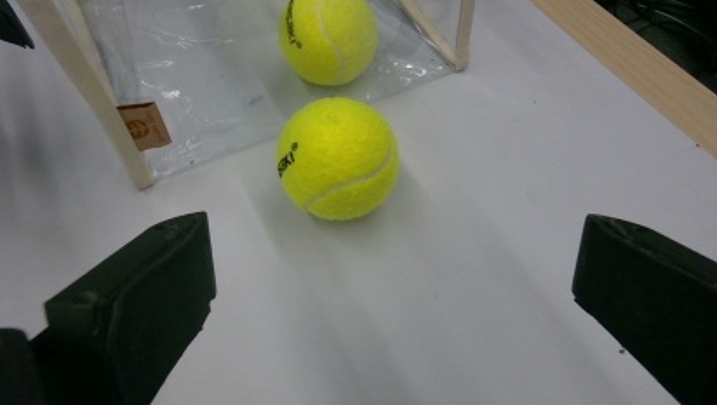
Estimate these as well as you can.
viewer distance to the surface at (249,145)	0.250 m
viewer distance to the surface at (138,336)	0.061 m
viewer distance to the surface at (341,91)	0.278 m
